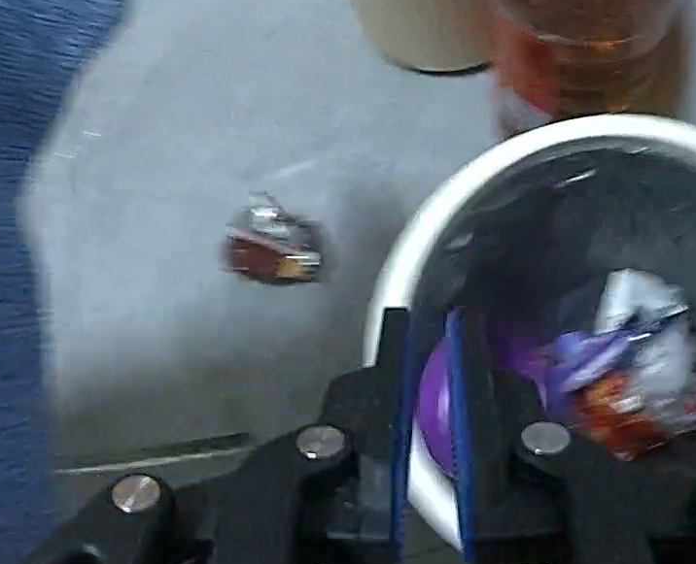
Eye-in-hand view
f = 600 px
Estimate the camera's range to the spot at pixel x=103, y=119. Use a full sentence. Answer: The z-distance from the camera to the spot at pixel x=103, y=119 is 73.3 cm.
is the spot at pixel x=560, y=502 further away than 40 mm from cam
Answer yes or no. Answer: Yes
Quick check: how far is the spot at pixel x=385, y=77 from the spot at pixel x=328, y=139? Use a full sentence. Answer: The distance separating the spot at pixel x=385, y=77 and the spot at pixel x=328, y=139 is roughly 10.1 cm.
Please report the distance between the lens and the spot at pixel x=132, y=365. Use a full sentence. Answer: The spot at pixel x=132, y=365 appears at a camera distance of 60.4 cm.
